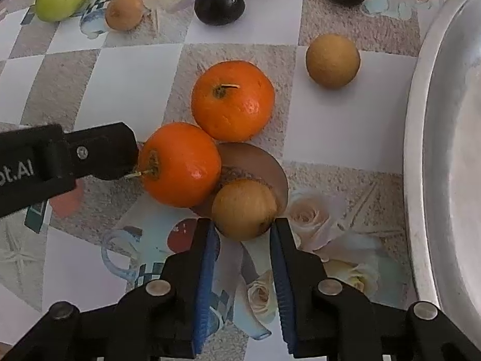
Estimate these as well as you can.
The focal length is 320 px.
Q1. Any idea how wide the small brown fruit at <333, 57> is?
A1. It's about 2.5 cm across.

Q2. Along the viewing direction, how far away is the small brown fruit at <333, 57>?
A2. About 13.1 cm.

